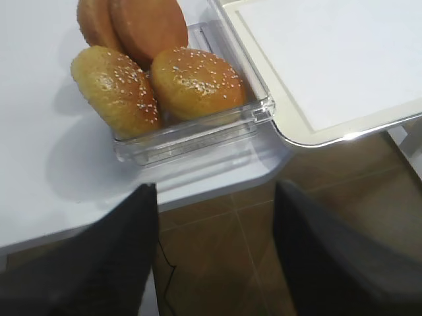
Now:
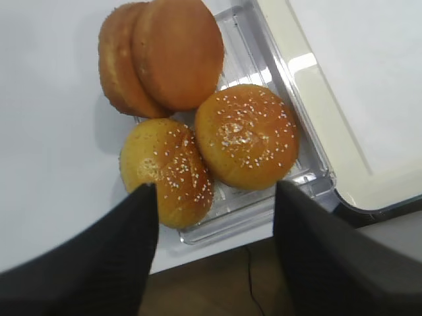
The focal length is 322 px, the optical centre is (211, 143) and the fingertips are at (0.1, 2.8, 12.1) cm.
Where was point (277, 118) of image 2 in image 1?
[226, 70]
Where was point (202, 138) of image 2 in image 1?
[155, 69]
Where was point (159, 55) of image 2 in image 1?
out of view
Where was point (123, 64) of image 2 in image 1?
out of view
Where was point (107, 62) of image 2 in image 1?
out of view
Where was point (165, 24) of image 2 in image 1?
out of view
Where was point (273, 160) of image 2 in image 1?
[219, 90]
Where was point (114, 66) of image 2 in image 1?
out of view
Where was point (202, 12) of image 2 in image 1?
[174, 3]
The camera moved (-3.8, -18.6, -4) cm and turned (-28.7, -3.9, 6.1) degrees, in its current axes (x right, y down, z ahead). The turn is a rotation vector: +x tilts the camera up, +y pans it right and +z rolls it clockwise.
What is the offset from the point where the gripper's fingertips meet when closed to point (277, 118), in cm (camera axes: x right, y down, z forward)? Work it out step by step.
Same point in image 1: (226, 70)
Lens distortion: small
Without the rotation = (226, 70) rotated by (28.7, 3.9, -6.1) degrees = (236, -146)
Shift in y = -146 - 118 = -264 px
Pixels from centre = -146 - 143 = -289 px
Depth = (focal length * move down - pixels from centre * move ahead) / shift = (322 * (-18.6) - (-289) * (-4)) / (-264) = (-5989.2 - 1156) / (-264) = -7145.2 / (-264) = 27.1 cm
Right of the camera = (x - centre x) * depth / focal length = (277 - 211) * 27.1 / 322 = 5.6 cm
Down from the camera = (y - centre y) * depth / focal length = (118 - 143) * 27.1 / 322 = -2.1 cm
Offset = (right, down, depth) - fingertips = (5.6, -2.1, 27.1) - (0.1, 2.8, 12.1) = (5.5, -4.9, 15.0) cm
Between the fingers? no
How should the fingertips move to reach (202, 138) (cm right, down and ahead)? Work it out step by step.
Same point in image 1: (155, 69)
Lens distortion: small
Without the rotation = (155, 69) rotated by (28.7, 3.9, -6.1) degrees = (145, -132)
Shift in y = -132 - 138 = -270 px
Pixels from centre = -132 - 143 = -275 px
Depth = (focal length * move down - pixels from centre * move ahead) / shift = (322 * (-18.6) - (-275) * (-4)) / (-270) = (-5989.2 - 1100) / (-270) = -7089.2 / (-270) = 26.3 cm
Right of the camera = (x - centre x) * depth / focal length = (202 - 211) * 26.3 / 322 = -0.7 cm
Down from the camera = (y - centre y) * depth / focal length = (138 - 143) * 26.3 / 322 = -0.4 cm
Offset = (right, down, depth) - fingertips = (-0.7, -0.4, 26.3) - (0.1, 2.8, 12.1) = (-0.8, -3.2, 14.2) cm
Between the fingers? no
